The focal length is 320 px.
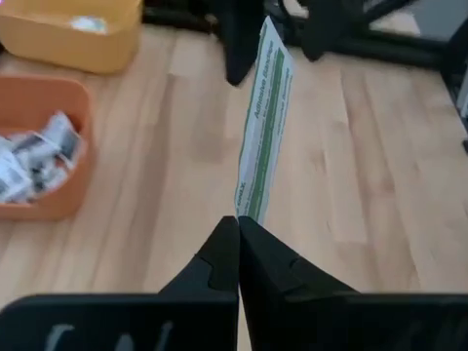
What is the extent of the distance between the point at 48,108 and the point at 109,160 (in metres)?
0.092

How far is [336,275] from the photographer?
0.348m

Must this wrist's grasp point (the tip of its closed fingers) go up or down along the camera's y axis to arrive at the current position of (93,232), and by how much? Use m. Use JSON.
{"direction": "down", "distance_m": 0.040}

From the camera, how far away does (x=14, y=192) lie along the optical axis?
31.0 centimetres

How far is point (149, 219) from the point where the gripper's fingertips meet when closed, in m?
0.253

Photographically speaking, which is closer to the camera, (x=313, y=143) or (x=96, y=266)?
(x=96, y=266)

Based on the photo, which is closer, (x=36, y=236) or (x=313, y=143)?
(x=36, y=236)

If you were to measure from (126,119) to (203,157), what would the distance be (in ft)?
0.379

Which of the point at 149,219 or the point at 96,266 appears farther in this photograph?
the point at 149,219

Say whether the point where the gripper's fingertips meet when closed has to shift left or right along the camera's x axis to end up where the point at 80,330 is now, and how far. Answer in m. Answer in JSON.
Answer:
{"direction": "left", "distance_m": 0.018}

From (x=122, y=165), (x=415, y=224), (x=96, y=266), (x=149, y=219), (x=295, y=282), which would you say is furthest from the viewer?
(x=415, y=224)

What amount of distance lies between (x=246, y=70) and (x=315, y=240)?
226mm

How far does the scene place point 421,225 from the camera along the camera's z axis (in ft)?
1.328

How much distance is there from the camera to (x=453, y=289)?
366 mm

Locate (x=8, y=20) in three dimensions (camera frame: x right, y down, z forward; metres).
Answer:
(-0.290, -0.200, 0.384)

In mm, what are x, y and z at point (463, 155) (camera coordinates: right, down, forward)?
(338, -29, 489)

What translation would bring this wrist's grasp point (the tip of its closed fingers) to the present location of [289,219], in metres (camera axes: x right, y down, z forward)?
(0.062, 0.032, 0.265)

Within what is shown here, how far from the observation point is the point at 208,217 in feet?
1.175

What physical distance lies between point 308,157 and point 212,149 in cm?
13.0

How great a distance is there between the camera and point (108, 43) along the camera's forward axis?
40.5 centimetres

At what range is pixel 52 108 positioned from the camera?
1.150 feet

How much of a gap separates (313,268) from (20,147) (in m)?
0.379

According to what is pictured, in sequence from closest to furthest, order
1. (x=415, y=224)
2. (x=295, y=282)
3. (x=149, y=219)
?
(x=295, y=282) < (x=149, y=219) < (x=415, y=224)

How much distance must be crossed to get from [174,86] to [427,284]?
0.406 m

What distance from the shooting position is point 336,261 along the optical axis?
14.08 inches

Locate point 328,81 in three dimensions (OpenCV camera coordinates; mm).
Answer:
(153, -154, 529)

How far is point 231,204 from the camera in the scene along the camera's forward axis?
1.222 ft
